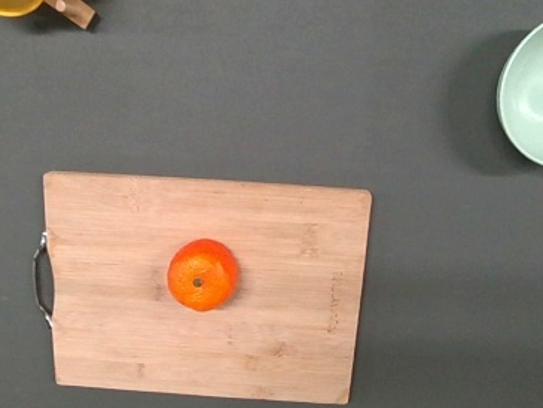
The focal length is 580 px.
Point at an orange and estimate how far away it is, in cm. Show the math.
Position in the image: (204, 270)
Edges: (178, 300), (228, 249)
Apparent size = sqrt((228 - 178)^2 + (300 - 249)^2) = 71 px
Real size ≈ 7.0 cm
Distance from the camera = focal length * real size / apparent size = 580 * 7.0 / 71 = 57.2 cm
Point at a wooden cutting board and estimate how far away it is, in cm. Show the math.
Position in the image: (280, 341)
Edges: (54, 278), (360, 297)
Apparent size = sqrt((360 - 54)^2 + (297 - 278)^2) = 307 px
Real size ≈ 32.2 cm
Distance from the camera = focal length * real size / apparent size = 580 * 32.2 / 307 = 60.8 cm
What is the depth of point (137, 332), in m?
0.623
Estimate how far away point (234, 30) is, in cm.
54.3
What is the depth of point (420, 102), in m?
0.557
